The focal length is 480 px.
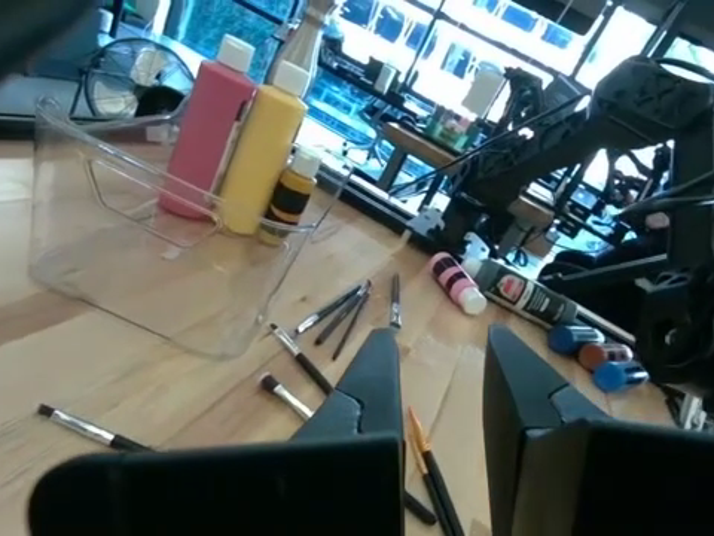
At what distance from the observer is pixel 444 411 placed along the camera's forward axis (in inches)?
14.69

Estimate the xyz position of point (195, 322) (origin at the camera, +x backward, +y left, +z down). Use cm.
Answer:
(-30.5, 10.0, 3.4)

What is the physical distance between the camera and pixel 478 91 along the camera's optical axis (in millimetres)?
2679

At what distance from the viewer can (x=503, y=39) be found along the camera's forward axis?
367.8 centimetres

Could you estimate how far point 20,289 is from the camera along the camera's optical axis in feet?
0.974

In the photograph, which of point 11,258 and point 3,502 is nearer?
point 3,502

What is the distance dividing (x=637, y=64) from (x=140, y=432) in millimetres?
463

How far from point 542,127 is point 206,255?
1.450 ft

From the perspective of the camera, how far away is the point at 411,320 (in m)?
0.489

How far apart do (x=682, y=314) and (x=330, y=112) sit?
4078mm

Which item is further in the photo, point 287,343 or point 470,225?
point 470,225

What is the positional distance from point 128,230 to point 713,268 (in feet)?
1.108

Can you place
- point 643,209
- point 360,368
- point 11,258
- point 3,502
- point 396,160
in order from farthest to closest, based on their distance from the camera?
point 396,160 → point 643,209 → point 11,258 → point 3,502 → point 360,368

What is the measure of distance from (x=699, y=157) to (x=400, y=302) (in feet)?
0.971

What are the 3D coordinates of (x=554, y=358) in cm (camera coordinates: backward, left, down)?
(-56.5, -23.8, 10.8)

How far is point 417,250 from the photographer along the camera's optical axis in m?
0.697

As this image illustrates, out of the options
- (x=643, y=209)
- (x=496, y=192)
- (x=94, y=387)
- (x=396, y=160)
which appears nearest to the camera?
(x=94, y=387)

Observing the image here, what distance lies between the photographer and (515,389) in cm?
7.8

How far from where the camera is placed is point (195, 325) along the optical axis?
0.306 meters

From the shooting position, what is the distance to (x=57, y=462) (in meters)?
0.215

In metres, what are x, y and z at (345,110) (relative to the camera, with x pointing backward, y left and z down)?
(-4.064, 0.087, -1.315)

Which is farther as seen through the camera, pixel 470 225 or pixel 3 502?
pixel 470 225

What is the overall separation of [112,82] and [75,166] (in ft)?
9.668
